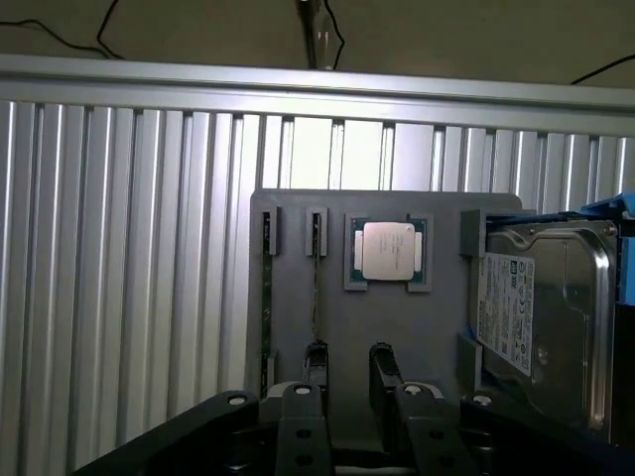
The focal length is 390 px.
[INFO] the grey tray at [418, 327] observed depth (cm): 29.7
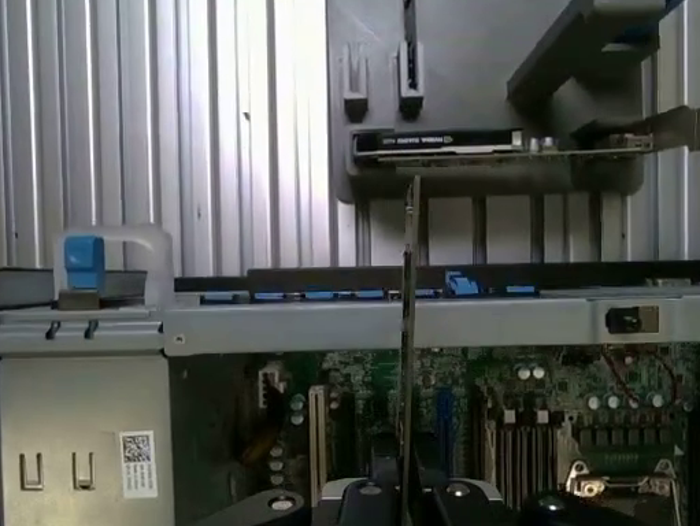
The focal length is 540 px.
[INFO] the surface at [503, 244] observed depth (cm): 36.5
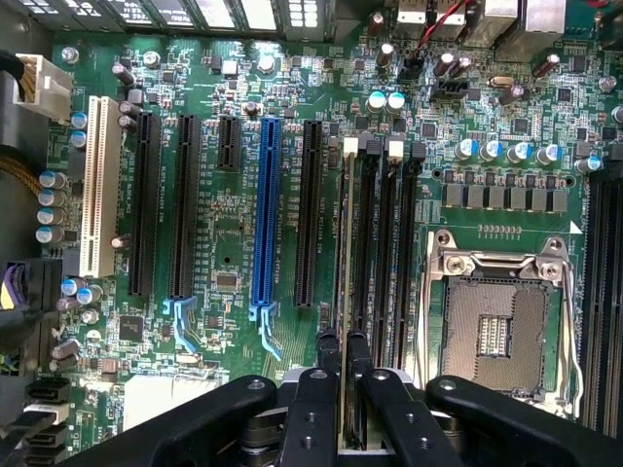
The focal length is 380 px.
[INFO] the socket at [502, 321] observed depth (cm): 18.9
